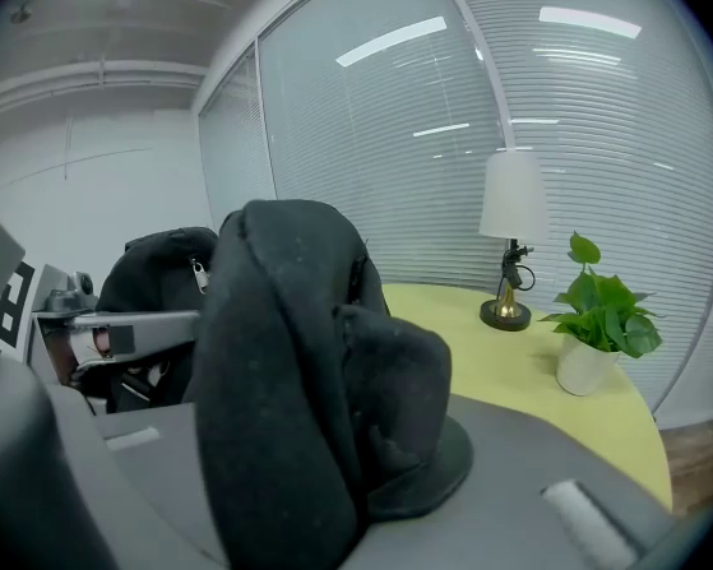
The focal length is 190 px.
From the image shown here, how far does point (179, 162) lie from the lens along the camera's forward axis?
4.162ft

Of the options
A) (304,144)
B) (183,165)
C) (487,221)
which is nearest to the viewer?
(487,221)

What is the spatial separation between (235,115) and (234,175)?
457 mm

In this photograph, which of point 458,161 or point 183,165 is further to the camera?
point 183,165

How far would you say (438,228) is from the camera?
2.154 feet

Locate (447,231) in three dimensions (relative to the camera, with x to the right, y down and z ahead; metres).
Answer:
(0.326, -0.188, 0.645)

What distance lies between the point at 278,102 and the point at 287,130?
0.21 m

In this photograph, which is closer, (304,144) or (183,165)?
(304,144)

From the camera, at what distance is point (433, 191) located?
61.7 cm

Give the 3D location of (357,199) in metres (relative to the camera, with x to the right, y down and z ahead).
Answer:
(0.008, -0.360, 0.767)

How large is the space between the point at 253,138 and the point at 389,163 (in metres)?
0.95

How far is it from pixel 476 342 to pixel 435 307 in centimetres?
19.3

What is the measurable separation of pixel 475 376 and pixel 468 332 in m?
0.15

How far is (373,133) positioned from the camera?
628mm

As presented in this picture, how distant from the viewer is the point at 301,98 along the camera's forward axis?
691 millimetres

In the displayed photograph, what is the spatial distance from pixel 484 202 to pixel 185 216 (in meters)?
2.33

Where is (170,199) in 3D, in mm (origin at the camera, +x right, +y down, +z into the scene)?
(-1831, -832, 1310)

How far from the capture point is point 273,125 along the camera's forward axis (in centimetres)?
82.4

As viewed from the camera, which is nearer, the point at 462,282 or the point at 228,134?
the point at 462,282

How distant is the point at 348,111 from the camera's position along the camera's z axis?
630 millimetres

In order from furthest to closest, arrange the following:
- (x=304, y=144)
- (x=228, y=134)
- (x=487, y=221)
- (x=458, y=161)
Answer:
1. (x=228, y=134)
2. (x=304, y=144)
3. (x=458, y=161)
4. (x=487, y=221)

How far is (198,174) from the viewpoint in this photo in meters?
1.42

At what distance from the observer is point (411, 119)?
0.54 m
